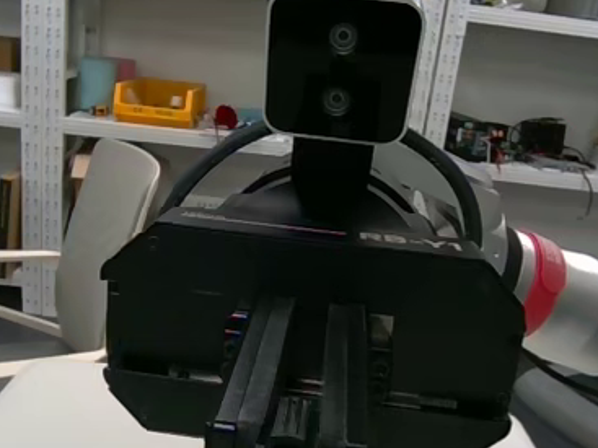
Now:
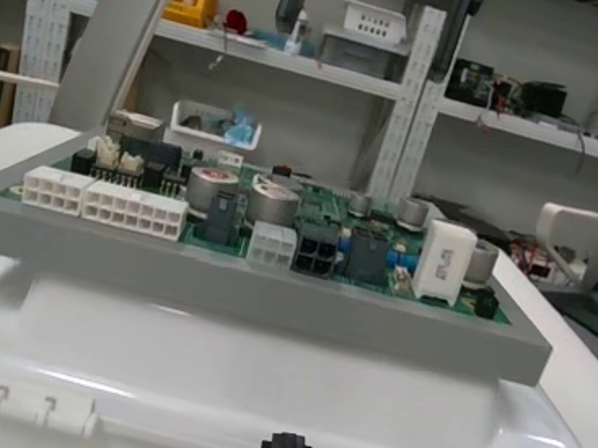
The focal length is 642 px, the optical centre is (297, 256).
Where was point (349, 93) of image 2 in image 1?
hidden
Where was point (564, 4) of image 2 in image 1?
[549, 39]
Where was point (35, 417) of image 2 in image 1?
out of view
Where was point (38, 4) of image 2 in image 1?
[31, 130]
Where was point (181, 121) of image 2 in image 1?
hidden
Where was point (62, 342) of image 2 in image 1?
out of view
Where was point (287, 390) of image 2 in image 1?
out of view
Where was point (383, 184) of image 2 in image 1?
hidden
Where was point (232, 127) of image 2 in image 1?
hidden
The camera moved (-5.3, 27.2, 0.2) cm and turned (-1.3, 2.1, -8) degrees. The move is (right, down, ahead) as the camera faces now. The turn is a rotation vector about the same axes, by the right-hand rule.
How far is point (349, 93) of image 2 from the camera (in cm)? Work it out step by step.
Same point in image 1: hidden, so can't triangulate
Estimated depth: about 305.7 cm
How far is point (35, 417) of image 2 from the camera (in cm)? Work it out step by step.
Same point in image 1: out of view, so can't triangulate
Estimated depth: about 21.4 cm
